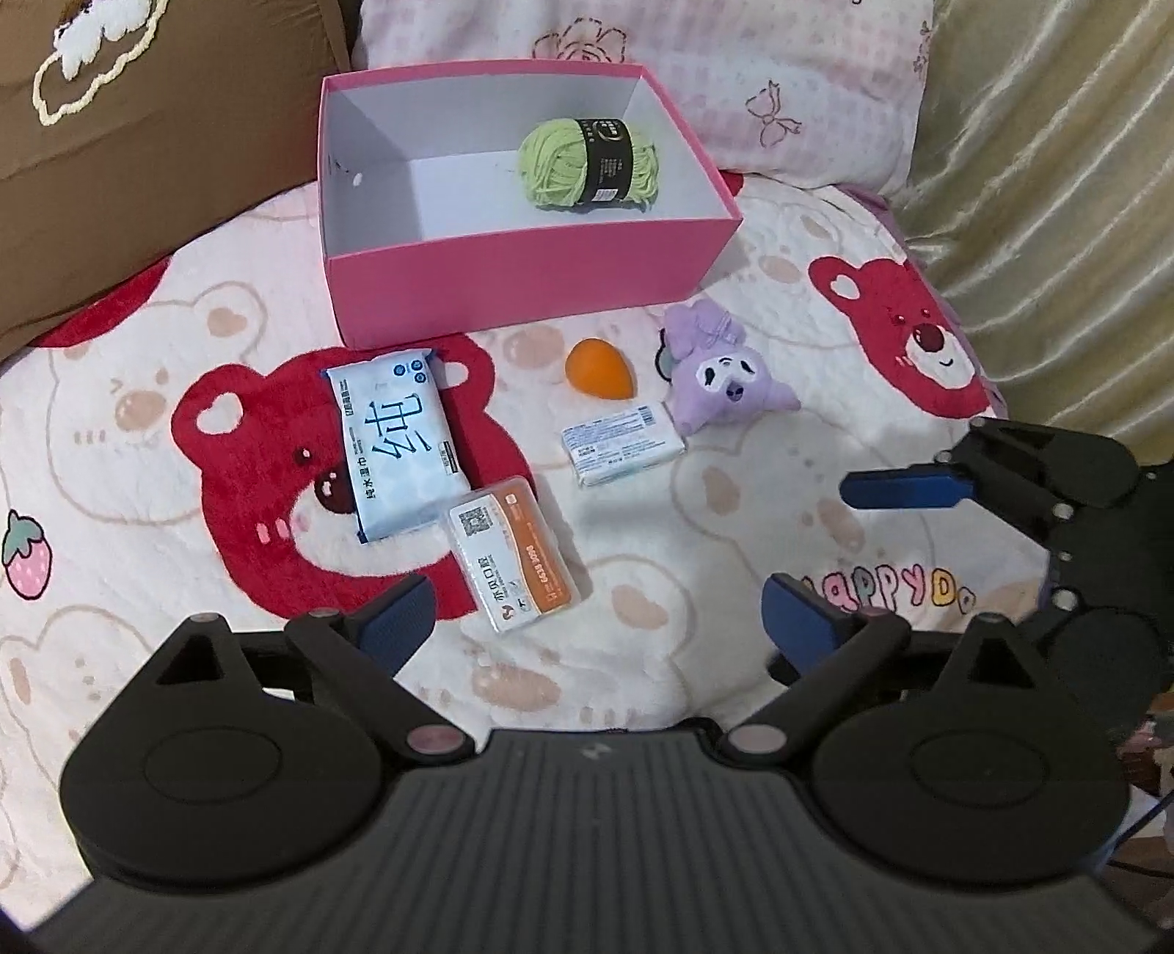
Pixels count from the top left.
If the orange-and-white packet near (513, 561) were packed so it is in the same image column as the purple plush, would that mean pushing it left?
no

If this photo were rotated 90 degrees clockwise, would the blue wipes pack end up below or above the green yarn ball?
above

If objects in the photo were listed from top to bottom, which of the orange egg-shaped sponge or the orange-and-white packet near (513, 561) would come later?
the orange-and-white packet

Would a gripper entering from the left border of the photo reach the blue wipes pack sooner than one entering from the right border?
yes

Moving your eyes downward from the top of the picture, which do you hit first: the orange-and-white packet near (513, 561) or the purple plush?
the purple plush

